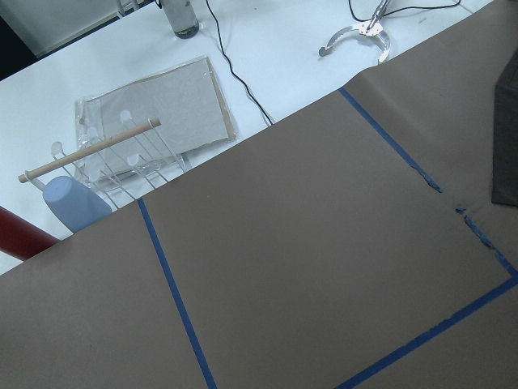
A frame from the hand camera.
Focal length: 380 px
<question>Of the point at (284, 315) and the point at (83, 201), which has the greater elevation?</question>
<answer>the point at (83, 201)</answer>
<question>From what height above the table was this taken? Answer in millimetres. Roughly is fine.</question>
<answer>517 mm</answer>
